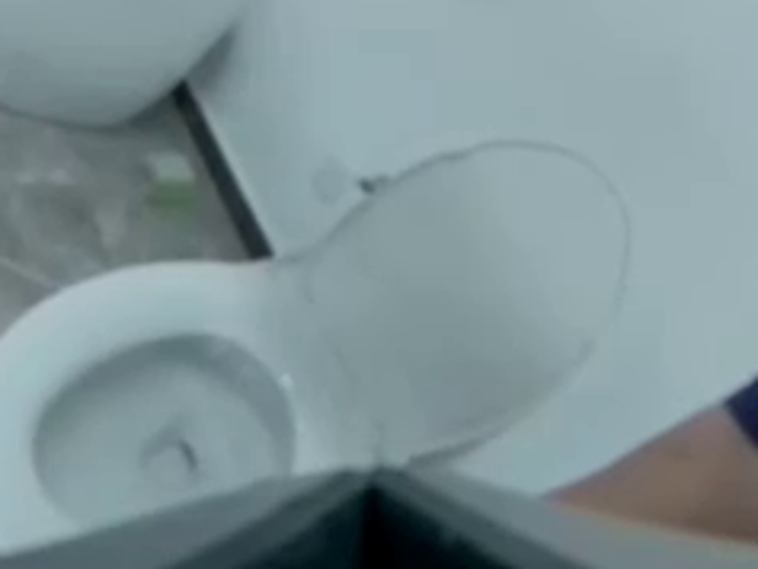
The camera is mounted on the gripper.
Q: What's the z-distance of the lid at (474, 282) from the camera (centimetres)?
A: about 61.5cm
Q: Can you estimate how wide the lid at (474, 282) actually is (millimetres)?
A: about 427mm
